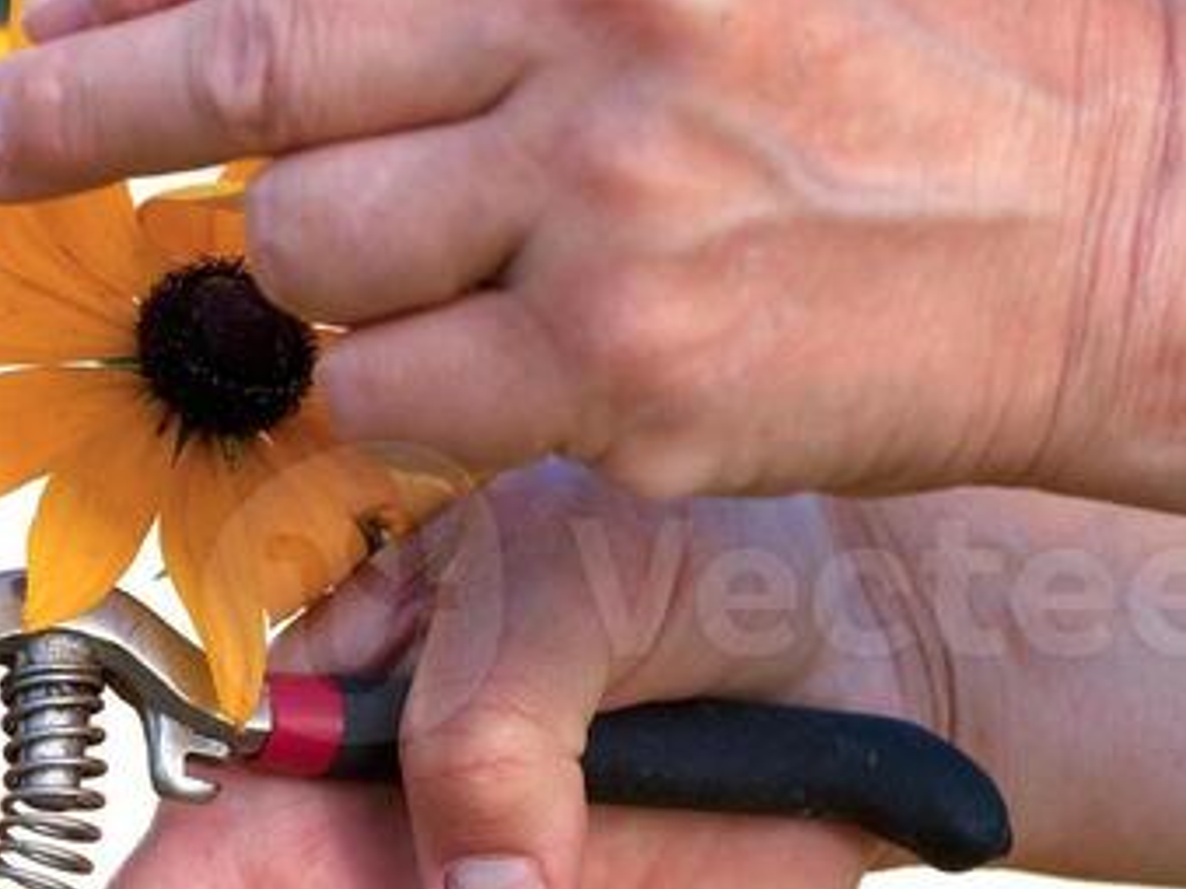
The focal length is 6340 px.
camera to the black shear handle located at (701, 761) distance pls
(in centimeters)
Roughly 70.8 centimeters.
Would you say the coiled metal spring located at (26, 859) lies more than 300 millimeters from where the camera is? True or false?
true
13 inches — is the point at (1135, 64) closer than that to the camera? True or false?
false
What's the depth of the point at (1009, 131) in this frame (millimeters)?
596 millimeters from the camera.
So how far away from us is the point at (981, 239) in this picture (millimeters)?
Looks like 598 millimeters.
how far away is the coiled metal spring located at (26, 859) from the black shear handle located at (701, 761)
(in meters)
~0.102 meters
